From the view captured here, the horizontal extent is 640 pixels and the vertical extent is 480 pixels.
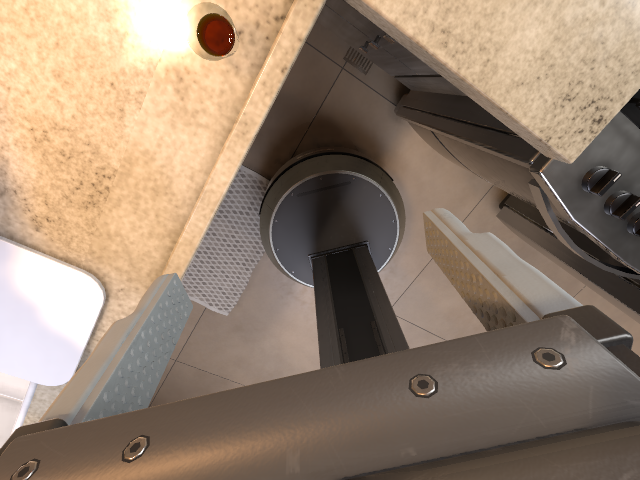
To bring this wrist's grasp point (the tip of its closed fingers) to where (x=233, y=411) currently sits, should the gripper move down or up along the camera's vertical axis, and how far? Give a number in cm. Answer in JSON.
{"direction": "down", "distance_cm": 2.1}

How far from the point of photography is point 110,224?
442 mm

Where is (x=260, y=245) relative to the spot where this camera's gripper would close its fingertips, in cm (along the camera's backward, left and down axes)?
(-134.2, 25.6, 1.5)

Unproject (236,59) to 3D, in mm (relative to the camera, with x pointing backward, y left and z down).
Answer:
(-369, 91, -198)

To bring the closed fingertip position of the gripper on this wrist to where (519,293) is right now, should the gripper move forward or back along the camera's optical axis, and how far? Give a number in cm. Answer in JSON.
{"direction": "back", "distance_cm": 6.5}

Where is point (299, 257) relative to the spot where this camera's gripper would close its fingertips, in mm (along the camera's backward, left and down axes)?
(-1102, 69, 56)

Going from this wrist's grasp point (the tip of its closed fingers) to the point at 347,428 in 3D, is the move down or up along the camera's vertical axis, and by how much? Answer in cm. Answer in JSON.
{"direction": "down", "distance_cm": 2.0}

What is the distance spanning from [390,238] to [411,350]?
1.21 m

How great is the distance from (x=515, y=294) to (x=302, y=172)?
1.09m

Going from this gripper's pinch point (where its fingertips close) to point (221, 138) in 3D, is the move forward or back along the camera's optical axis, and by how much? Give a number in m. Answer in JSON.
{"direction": "forward", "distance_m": 0.252}

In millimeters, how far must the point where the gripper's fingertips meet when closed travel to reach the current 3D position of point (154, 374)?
71

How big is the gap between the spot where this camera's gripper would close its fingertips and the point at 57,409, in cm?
9.5

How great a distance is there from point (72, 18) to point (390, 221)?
3.343ft

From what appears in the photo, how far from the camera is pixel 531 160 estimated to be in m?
0.52

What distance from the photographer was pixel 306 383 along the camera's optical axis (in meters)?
0.06

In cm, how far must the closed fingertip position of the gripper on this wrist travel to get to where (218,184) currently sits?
29.7

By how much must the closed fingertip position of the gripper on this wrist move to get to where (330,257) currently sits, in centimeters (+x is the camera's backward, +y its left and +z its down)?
(-106.2, -4.6, 5.3)

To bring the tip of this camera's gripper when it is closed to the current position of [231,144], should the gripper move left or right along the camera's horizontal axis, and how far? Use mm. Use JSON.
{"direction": "left", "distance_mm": 96}

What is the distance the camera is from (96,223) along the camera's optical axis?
440 mm

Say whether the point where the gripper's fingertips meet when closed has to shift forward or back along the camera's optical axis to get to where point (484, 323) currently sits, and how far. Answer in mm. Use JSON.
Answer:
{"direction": "back", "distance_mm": 49}
